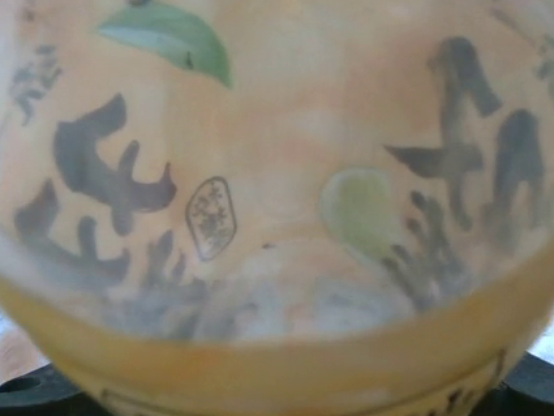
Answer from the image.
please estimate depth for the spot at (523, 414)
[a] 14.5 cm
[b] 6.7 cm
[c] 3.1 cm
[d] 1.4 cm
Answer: [b] 6.7 cm
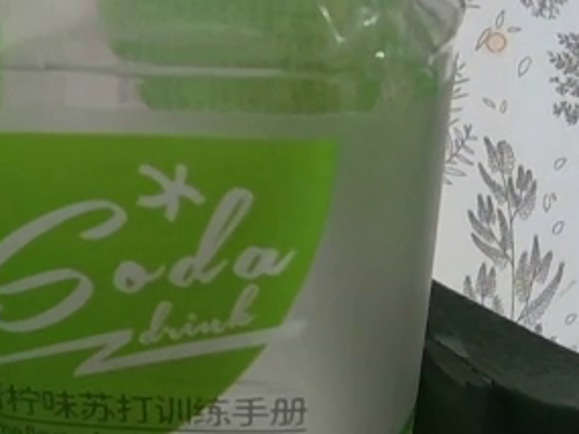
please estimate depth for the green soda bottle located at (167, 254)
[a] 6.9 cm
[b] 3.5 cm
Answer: [a] 6.9 cm
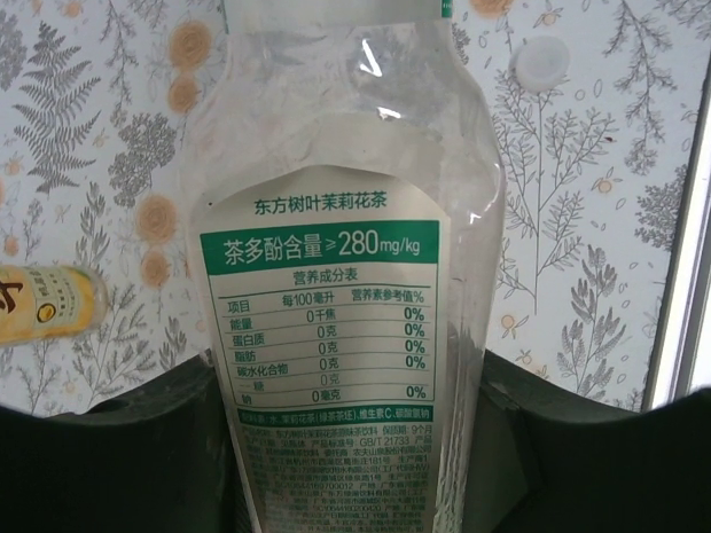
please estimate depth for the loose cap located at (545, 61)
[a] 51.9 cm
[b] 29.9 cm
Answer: [b] 29.9 cm
